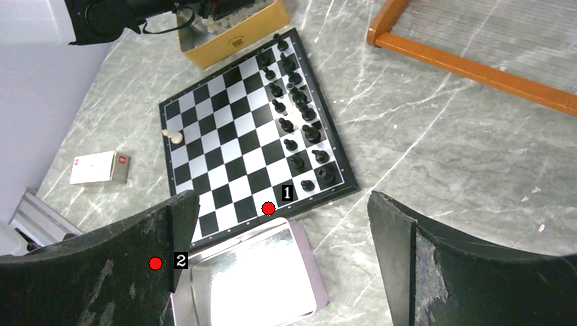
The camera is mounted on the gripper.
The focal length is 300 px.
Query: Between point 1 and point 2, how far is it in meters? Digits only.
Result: 0.301
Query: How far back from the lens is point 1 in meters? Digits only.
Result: 0.404
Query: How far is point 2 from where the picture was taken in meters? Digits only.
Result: 0.104
